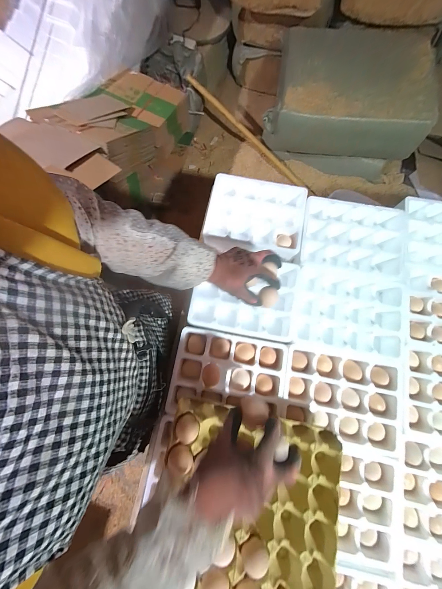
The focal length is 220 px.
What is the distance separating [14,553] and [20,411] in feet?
0.32

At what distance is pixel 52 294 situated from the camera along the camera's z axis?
19.7 cm

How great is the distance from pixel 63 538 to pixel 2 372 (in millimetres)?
174

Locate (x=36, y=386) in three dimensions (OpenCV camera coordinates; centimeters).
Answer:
(-14.2, 7.1, 17.2)

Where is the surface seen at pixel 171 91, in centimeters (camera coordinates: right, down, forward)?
(-22.5, -92.6, 102.2)

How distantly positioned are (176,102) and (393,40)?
3.908 ft

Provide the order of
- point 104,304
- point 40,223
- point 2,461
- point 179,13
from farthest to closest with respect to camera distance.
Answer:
point 179,13, point 104,304, point 40,223, point 2,461

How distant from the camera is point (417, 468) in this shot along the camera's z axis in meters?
0.45

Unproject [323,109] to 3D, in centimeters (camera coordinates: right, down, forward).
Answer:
(47.3, -85.5, 103.3)

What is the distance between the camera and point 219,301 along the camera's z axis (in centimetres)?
52.5

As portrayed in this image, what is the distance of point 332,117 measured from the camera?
41.57 inches

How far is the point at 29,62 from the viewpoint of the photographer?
44.65 inches

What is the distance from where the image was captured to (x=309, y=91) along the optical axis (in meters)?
1.02

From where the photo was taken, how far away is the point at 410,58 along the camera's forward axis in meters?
1.10

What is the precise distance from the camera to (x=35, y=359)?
17.4 cm

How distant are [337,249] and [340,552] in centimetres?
62.5

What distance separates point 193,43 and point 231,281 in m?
1.65

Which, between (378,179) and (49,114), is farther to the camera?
(378,179)

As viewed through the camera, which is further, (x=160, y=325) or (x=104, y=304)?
(x=160, y=325)

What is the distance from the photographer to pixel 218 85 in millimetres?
1386

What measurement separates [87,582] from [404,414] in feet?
1.90

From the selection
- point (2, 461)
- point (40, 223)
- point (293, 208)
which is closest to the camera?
point (2, 461)

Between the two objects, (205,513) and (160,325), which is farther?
(160,325)
